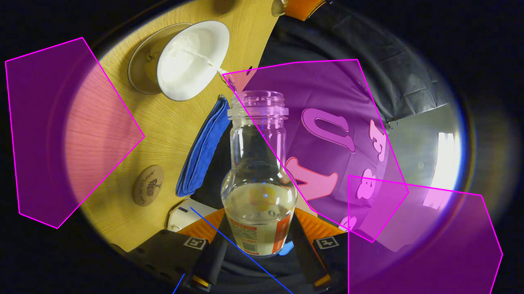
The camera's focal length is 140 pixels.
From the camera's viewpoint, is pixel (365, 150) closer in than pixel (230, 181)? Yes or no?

No.

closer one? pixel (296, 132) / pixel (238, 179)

Pixel (238, 179).

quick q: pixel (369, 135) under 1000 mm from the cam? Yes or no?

Yes.

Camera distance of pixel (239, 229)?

Approx. 81 mm.

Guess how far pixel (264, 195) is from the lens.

Approx. 80 mm.

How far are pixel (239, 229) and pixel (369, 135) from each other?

Approx. 963 mm.

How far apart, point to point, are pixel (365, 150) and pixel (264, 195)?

Approx. 916 mm.

